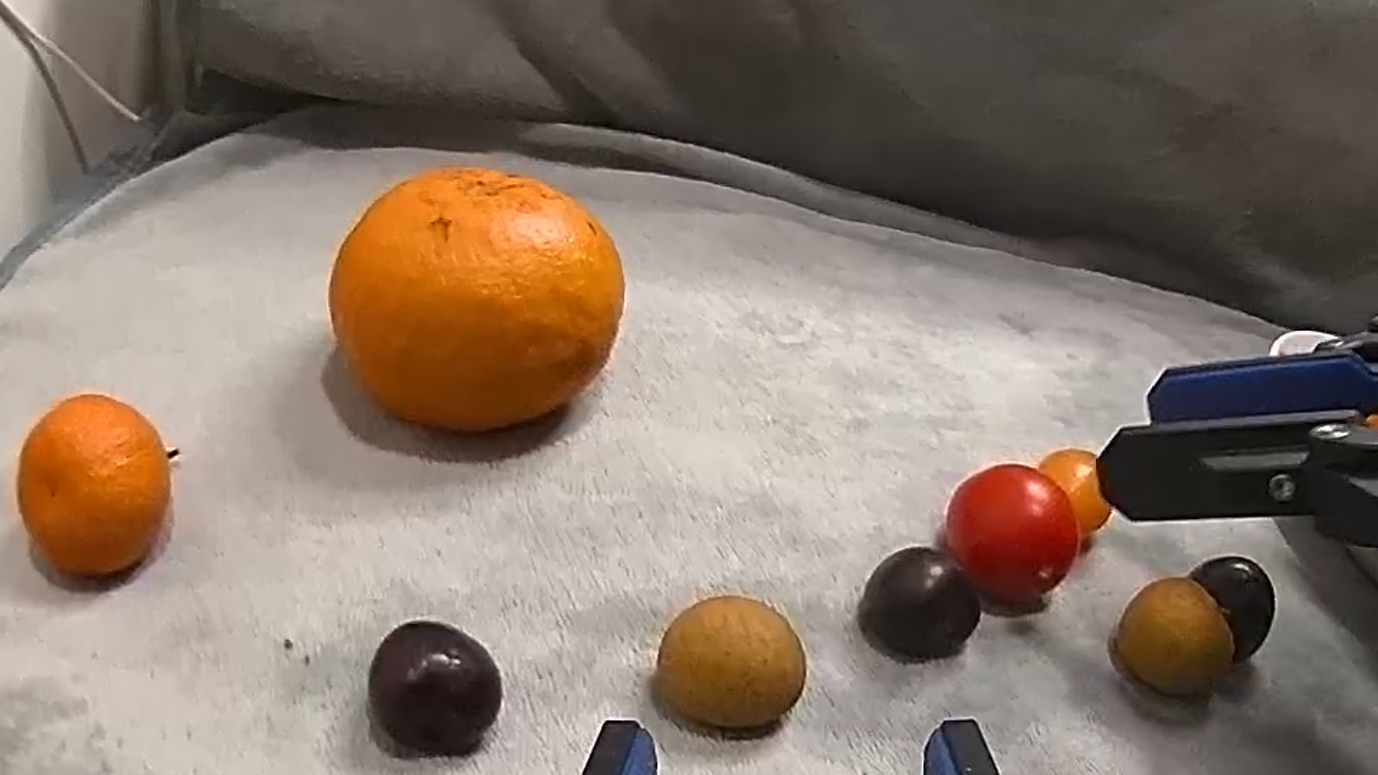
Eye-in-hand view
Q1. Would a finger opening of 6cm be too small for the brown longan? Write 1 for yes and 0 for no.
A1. 0

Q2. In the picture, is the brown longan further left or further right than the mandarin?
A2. right

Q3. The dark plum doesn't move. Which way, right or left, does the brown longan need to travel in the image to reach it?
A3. left

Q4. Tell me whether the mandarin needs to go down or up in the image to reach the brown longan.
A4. down

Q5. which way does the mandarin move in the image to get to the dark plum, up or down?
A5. down

